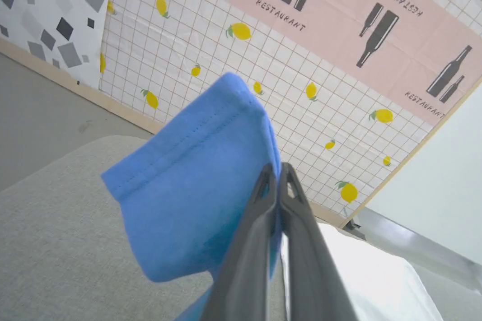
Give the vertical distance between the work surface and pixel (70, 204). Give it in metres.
roughly 0.000 m

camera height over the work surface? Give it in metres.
roughly 0.265 m

